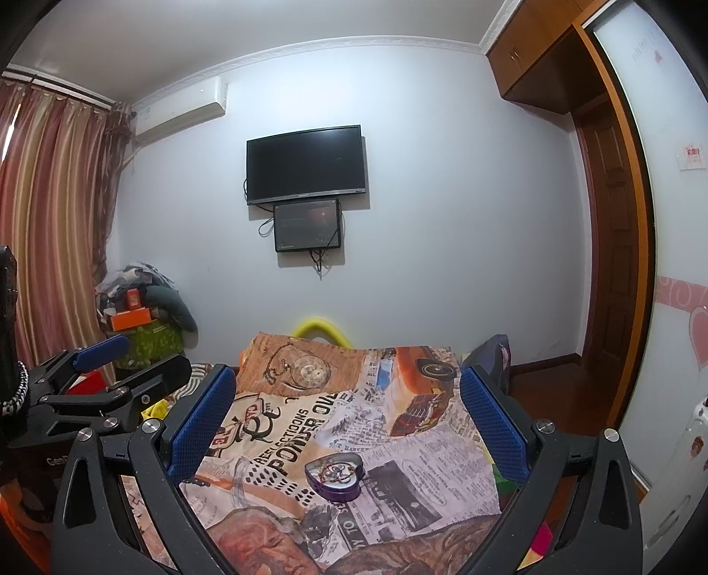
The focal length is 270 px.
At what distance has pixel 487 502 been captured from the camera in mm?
286

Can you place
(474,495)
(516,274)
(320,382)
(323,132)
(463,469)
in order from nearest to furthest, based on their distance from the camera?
(474,495), (463,469), (320,382), (323,132), (516,274)

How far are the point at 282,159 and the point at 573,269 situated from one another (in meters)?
2.21

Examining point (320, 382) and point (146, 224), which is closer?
point (320, 382)

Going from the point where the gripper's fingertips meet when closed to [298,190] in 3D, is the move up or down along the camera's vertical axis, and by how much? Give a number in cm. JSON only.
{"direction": "up", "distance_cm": 63.7}

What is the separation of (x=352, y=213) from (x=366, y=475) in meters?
1.43

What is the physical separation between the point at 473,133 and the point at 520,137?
1.291 feet

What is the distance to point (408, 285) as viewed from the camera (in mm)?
1640

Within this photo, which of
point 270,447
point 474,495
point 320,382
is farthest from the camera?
point 320,382

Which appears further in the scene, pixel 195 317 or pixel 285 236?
pixel 195 317

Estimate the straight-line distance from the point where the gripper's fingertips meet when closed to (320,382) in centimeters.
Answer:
73.4

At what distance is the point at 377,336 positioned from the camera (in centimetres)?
170.5

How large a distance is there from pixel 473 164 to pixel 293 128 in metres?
1.19

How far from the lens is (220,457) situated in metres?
0.42

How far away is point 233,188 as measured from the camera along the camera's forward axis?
1.61 m

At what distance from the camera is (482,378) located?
0.11 m

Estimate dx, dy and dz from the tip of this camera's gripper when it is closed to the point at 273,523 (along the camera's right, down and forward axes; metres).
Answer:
(-0.101, 0.284, 0.140)

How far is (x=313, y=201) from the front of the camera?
1.52 m

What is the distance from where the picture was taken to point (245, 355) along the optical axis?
37.50 inches

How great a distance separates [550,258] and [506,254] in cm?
40.2

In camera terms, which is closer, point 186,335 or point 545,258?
point 545,258

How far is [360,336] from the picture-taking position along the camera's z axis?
1712 millimetres

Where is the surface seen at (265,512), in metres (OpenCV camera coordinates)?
(-0.114, 0.313, 0.284)

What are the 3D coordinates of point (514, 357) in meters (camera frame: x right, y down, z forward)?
(1.230, 0.472, 1.680)

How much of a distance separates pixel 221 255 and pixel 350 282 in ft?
2.89

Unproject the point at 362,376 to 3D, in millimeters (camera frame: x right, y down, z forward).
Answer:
(57, 285, 901)

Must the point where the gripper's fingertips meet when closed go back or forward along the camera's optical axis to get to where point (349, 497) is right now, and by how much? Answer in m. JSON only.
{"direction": "forward", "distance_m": 0.210}
